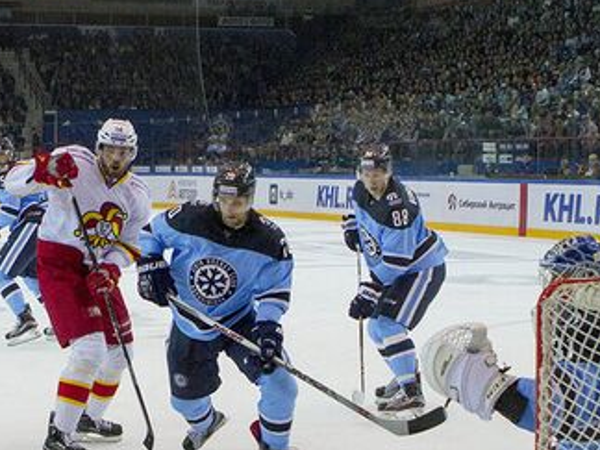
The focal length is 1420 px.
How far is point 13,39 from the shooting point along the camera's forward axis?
30513 millimetres

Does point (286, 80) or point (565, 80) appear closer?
point (565, 80)

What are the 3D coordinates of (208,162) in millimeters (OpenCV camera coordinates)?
(-1468, -1009, 22737)

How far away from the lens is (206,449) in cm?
503

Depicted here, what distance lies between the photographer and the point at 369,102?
20818 mm

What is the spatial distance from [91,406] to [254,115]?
1719 cm

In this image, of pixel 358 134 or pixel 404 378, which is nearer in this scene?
pixel 404 378

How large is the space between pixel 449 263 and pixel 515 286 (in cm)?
190

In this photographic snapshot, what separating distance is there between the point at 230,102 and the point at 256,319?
84.6 ft

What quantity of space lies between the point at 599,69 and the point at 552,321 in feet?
61.1

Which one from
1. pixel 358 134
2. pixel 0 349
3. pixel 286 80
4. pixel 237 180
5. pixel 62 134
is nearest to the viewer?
pixel 237 180

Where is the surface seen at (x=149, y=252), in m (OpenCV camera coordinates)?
(-0.50, 0.09, 4.70)

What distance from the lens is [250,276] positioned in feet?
15.3

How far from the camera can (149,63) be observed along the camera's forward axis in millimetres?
29812

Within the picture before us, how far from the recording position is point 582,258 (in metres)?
3.18

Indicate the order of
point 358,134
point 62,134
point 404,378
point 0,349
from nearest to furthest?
1. point 404,378
2. point 0,349
3. point 358,134
4. point 62,134

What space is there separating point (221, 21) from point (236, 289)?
88.8 feet

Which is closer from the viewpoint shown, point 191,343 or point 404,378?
point 191,343

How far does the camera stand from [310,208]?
19683 mm

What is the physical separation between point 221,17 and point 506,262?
1962 cm

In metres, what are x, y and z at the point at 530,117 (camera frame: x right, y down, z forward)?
(2.67, -1.25, 16.72)

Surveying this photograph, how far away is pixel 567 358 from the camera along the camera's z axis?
9.41 ft

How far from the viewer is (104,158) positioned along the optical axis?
5198 millimetres
